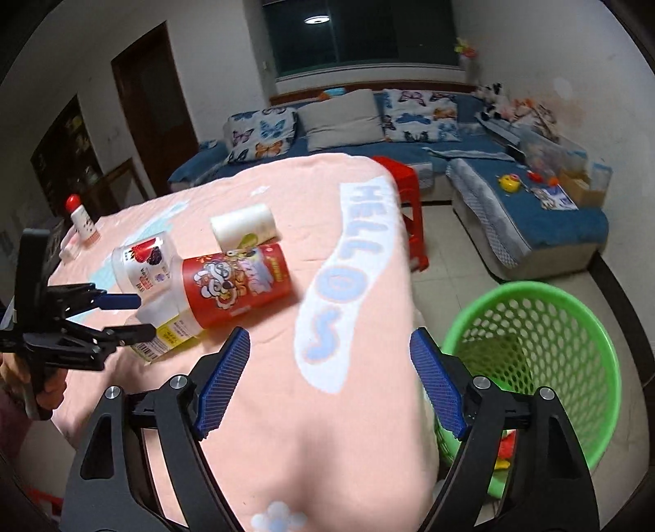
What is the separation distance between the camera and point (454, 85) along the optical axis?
169.9cm

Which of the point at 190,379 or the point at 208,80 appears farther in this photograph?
the point at 208,80

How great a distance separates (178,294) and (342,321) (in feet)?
0.53

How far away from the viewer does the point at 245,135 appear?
173.5cm

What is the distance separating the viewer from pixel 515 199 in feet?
2.89

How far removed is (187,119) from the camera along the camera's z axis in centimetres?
186.9

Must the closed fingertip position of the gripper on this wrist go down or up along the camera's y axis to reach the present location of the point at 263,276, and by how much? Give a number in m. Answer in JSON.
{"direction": "up", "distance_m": 0.024}

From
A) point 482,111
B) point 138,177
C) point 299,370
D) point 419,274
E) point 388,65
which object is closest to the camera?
point 299,370

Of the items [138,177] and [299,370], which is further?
[138,177]

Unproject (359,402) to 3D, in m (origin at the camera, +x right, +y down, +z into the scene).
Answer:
(0.022, 0.111, 0.178)

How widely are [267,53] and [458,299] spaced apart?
8.881 ft

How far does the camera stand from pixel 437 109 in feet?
5.06

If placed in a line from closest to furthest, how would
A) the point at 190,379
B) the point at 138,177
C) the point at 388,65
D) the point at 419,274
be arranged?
the point at 190,379, the point at 419,274, the point at 388,65, the point at 138,177

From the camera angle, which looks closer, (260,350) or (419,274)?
(260,350)

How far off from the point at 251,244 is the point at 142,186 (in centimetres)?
306.8

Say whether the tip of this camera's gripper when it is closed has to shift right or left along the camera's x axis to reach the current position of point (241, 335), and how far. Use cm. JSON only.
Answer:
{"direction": "left", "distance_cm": 4.1}

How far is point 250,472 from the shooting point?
0.452ft

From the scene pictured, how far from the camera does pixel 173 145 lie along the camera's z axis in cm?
207.0

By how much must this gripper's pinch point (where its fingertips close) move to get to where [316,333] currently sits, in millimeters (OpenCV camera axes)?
(-15, 30, 104)

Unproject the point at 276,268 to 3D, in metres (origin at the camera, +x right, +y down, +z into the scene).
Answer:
(-0.054, 0.005, 0.245)

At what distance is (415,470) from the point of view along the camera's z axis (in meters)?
0.13

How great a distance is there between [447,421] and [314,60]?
299.8 centimetres

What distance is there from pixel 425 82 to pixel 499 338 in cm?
239.3

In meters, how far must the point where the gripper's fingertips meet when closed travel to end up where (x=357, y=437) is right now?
0.10

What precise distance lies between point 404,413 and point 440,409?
109 millimetres

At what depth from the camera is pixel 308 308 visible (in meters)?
0.26

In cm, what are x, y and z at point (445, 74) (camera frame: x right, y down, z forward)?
(121.6, -201.6, 190.8)
